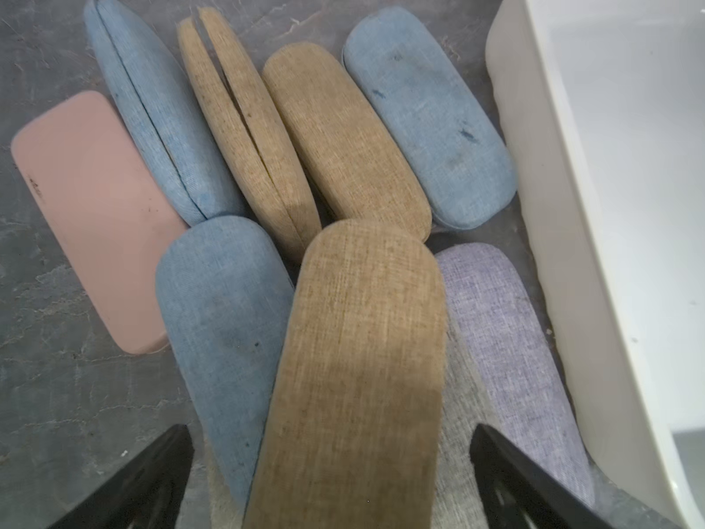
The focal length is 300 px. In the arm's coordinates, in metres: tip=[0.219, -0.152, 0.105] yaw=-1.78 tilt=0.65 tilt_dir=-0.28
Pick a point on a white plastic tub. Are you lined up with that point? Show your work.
White plastic tub: at (627, 81)
Where the gripper would land if lowered vertically: (332, 435)
Gap right in the picture ~ 0.243 m
Gap up in the picture ~ 0.213 m
Picture right, in the arm's axes = (cos(yaw), sin(yaw)) = (cos(-1.78), sin(-1.78)) = (-0.208, -0.978)
Picture up, in the arm's axes = (-sin(yaw), cos(yaw)) = (0.978, -0.208)
Move = gap right * picture right + gap up * picture up = 0.243 * (-0.208, -0.978) + 0.213 * (0.978, -0.208) = (0.158, -0.282) m
Target = tip + move = (0.219, -0.152) + (0.158, -0.282) = (0.377, -0.434) m
Length of the move = sqrt(0.158**2 + (-0.282)**2) = 0.323 m
Lined up (within 0.02 m)? 0.323 >= 0.02, so no
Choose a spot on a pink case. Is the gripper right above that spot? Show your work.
Pink case: at (110, 215)
Where the gripper would land if lowered vertically: (332, 435)
Gap right in the picture ~ -0.130 m
Gap up in the picture ~ 0.094 m
Picture right, in the arm's axes = (cos(yaw), sin(yaw)) = (cos(-1.78), sin(-1.78)) = (-0.208, -0.978)
Picture up, in the arm's axes = (-sin(yaw), cos(yaw)) = (0.978, -0.208)
Move = gap right * picture right + gap up * picture up = -0.130 * (-0.208, -0.978) + 0.094 * (0.978, -0.208) = (0.119, 0.108) m
Target = tip + move = (0.219, -0.152) + (0.119, 0.108) = (0.338, -0.044) m
Length of the move = sqrt(0.119**2 + 0.108**2) = 0.161 m
Lined up (within 0.02 m)? 0.161 >= 0.02, so no
